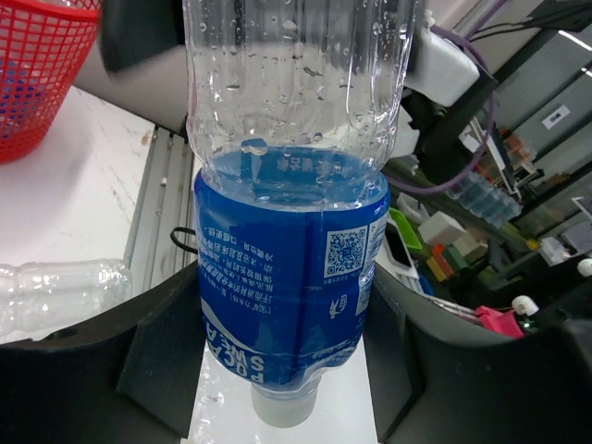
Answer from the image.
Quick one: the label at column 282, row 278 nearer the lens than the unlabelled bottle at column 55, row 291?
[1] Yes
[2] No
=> [1] Yes
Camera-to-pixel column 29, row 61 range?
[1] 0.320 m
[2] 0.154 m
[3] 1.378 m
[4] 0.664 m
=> [1] 0.320 m
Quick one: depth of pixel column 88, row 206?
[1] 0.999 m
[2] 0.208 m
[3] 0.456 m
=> [3] 0.456 m
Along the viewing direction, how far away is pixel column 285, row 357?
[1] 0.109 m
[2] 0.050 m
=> [1] 0.109 m
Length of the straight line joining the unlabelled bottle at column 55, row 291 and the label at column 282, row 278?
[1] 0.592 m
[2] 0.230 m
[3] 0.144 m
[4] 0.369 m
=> [4] 0.369 m
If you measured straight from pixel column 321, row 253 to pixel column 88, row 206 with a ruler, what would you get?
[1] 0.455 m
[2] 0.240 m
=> [1] 0.455 m
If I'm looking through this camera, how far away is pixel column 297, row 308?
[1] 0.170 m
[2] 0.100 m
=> [2] 0.100 m
